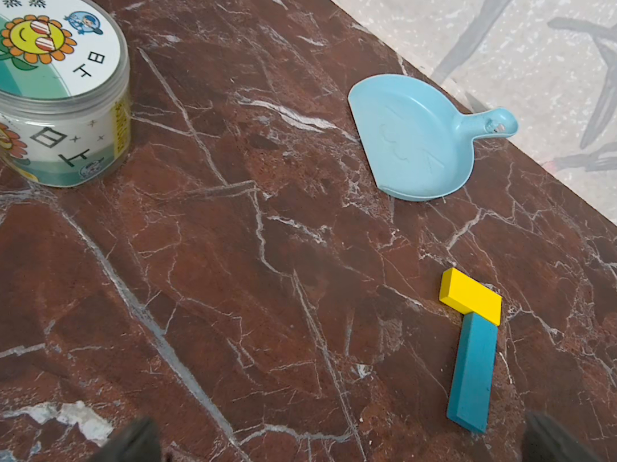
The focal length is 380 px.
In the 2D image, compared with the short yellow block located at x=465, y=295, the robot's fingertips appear lower.
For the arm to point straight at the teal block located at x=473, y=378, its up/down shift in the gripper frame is 17 centimeters down.
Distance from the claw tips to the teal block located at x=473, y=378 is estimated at 27 centimeters.
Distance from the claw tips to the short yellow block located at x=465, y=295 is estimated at 29 centimeters.
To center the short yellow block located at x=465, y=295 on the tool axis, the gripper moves 12 centimeters right and 14 centimeters down.
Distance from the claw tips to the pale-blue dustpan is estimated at 38 centimeters.
